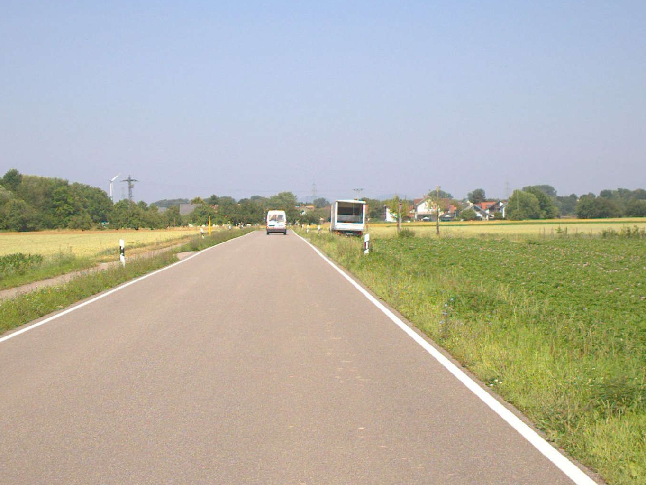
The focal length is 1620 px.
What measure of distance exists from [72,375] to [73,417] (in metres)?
3.59

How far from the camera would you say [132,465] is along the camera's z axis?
10.0m

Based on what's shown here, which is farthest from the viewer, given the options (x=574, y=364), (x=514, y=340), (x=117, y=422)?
(x=514, y=340)

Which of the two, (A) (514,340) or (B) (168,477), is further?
(A) (514,340)

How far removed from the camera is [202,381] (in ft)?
48.8

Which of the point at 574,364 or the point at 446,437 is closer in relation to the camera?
the point at 446,437

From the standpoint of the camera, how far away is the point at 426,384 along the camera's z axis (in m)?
14.9

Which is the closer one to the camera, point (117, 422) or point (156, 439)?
point (156, 439)

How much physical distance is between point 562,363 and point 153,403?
3740 mm

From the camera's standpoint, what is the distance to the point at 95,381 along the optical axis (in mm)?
15391

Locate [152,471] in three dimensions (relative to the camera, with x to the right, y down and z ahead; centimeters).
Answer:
(-100, 134, 954)

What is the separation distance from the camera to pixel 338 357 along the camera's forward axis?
1766 centimetres

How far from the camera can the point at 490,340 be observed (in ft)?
60.9

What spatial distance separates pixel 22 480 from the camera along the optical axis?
9.58 meters

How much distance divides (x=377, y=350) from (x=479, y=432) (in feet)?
22.8

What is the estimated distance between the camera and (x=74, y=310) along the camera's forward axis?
28.2 meters

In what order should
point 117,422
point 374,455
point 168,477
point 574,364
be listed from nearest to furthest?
point 168,477 → point 374,455 → point 117,422 → point 574,364

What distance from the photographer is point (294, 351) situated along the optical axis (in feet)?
59.7

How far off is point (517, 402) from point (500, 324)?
6267 mm

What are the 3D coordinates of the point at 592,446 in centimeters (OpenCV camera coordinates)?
(174, 130, 1049)

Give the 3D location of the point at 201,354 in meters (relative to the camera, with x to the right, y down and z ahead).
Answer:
(-1.36, 1.23, 18.08)

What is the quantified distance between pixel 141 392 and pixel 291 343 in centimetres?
557

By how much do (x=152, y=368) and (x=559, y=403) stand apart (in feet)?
18.7
